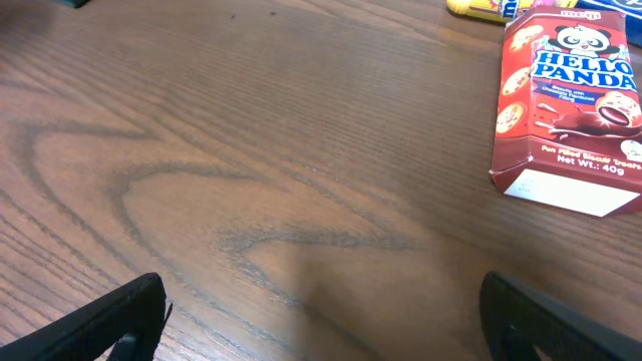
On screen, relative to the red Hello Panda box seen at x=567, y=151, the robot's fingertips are lower.
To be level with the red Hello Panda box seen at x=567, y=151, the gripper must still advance 9.0 cm.
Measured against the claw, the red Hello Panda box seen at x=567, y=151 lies right.
